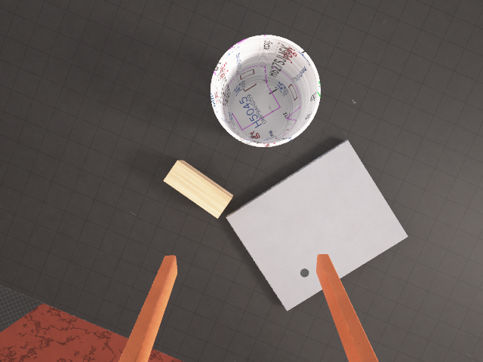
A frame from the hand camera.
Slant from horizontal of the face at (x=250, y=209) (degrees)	0
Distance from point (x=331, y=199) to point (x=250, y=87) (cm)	12.4
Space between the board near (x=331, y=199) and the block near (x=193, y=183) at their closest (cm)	0.6
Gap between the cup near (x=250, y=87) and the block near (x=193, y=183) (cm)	4.5
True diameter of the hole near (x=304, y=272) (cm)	0.8
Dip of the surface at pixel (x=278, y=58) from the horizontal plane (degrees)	84
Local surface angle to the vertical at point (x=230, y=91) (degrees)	9
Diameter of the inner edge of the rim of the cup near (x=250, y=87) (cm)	6.7
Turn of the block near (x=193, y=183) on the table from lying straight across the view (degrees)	35
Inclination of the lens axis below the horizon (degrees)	86
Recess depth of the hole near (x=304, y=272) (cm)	0.5
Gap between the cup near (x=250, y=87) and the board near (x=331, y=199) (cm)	3.5
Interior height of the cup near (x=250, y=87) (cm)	7.5
